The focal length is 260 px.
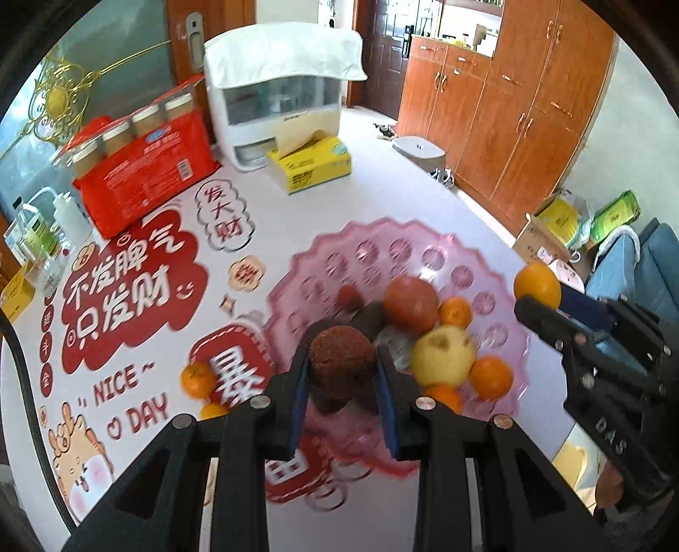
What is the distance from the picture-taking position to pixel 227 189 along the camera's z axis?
442 mm

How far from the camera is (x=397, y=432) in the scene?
67 millimetres

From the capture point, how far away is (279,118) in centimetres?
39.1

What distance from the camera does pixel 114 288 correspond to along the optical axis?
1.019 feet

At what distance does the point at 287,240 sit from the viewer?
14.70 inches

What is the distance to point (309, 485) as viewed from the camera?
20.5 centimetres

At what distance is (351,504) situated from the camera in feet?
0.640

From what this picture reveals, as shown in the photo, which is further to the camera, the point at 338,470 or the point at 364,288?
the point at 364,288

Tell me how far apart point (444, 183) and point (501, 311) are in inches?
65.91

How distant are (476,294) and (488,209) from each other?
1685 mm

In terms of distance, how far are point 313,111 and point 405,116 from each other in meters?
1.845

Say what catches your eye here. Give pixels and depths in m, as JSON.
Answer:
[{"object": "yellow tissue box", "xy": [312, 164], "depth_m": 0.408}, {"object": "dark brown round fruit", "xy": [342, 361], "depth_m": 0.101}, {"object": "white appliance", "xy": [280, 94], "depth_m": 0.377}, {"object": "yellow apple", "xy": [444, 355], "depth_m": 0.223}, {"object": "pink scalloped fruit tray", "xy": [425, 251], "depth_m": 0.313}, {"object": "red apple", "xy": [411, 304], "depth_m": 0.259}]

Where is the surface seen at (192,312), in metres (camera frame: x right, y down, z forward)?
(-0.188, 0.031, 0.302)

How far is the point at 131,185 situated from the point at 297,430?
503mm

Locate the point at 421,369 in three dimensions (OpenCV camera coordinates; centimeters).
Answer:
(7.8, 7.6, 22.9)

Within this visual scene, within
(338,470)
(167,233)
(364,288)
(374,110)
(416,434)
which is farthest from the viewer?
(374,110)

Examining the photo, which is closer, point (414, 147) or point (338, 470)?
point (338, 470)

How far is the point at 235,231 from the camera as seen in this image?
38.0cm
